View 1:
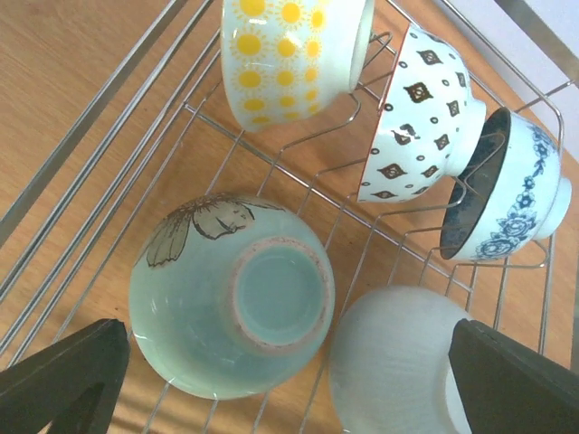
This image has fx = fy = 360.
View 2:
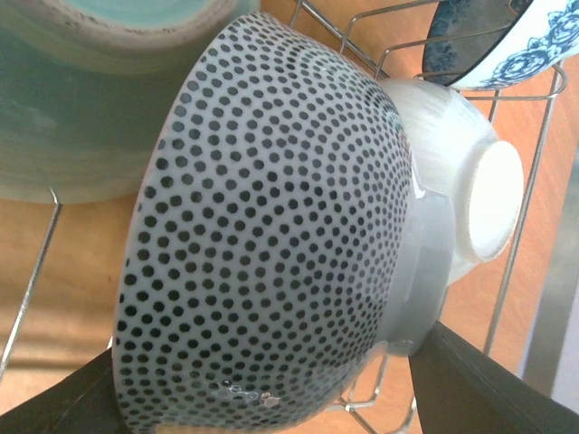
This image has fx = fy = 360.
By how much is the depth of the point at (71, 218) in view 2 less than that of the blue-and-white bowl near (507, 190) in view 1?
72 mm
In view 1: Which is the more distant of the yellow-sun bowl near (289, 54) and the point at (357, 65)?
The point at (357, 65)
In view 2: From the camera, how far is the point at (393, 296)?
80 mm
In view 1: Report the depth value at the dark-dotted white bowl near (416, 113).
182 mm
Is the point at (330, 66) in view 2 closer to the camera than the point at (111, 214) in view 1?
Yes
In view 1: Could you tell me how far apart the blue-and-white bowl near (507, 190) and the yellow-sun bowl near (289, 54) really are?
148 mm
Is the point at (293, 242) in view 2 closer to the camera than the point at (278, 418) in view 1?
Yes
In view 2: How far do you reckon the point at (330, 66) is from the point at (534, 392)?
75 mm
